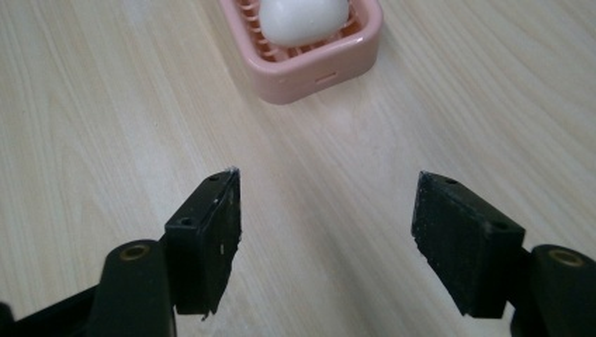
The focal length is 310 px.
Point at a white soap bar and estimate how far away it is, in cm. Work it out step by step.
Position in the image: (298, 21)
Edges: (260, 23), (345, 23)
Size in the image = 345 - 260 = 85 px
Actual size: about 4.7 cm
Depth = focal length * actual size / size in the image = 310 * 4.7 / 85 = 17.1 cm
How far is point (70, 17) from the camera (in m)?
0.227
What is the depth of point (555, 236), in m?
0.164
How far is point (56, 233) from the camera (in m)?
0.184
